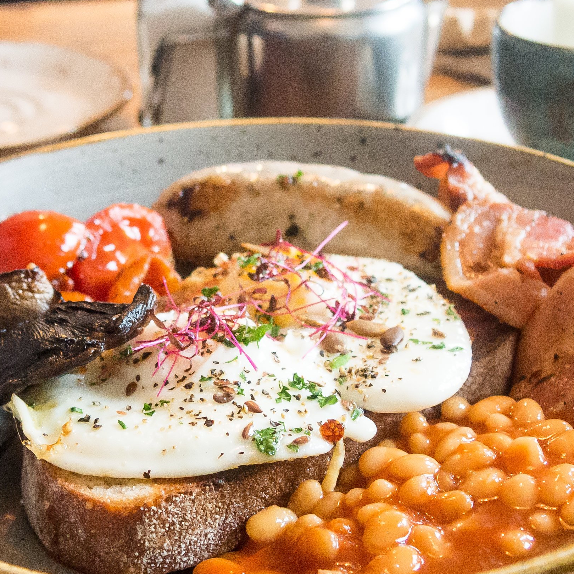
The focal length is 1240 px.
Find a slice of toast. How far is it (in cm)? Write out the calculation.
Pixel: (210, 500)
Edges: (49, 552), (510, 365)
Size in pixels = √((510 - 49)² + (552 - 365)²) = 497 px
True size ≈ 11.7 cm
Depth = focal length × true size / size in pixels = 1240 × 11.7 / 497 = 29.2 cm
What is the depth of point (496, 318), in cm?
35.3
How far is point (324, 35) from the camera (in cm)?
45.9
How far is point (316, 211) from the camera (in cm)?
38.4
